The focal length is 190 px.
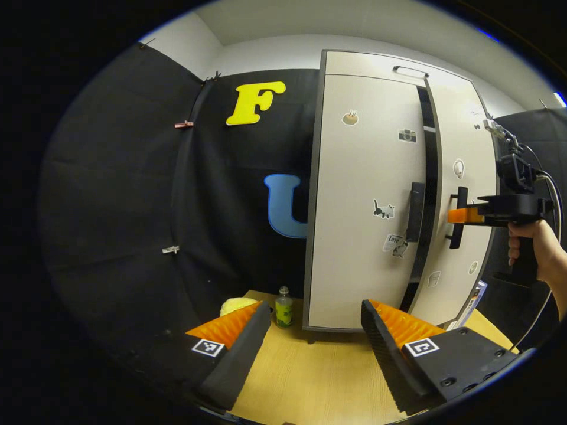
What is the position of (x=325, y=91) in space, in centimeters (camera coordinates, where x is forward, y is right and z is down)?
(37.4, 9.0, -34.4)

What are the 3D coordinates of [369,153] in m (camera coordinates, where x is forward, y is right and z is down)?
(0.366, 0.184, -0.149)

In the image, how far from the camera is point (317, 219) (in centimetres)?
41.2

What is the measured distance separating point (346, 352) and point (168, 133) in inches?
49.63

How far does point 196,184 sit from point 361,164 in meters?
0.798

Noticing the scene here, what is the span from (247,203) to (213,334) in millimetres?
786

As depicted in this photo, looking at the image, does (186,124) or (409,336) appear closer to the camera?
(409,336)

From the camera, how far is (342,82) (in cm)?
35.9

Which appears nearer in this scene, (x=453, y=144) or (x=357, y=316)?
(x=453, y=144)

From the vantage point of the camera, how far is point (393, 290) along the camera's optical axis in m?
0.387

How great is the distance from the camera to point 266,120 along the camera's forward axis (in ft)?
2.624

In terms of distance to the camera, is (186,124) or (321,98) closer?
(321,98)

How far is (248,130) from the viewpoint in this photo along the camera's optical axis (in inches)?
32.15

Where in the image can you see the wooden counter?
(315, 377)

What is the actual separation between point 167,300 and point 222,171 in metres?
0.821

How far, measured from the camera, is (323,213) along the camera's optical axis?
1.336 feet

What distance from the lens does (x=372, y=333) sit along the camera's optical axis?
0.092 meters

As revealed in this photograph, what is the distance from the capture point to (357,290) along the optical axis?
409mm
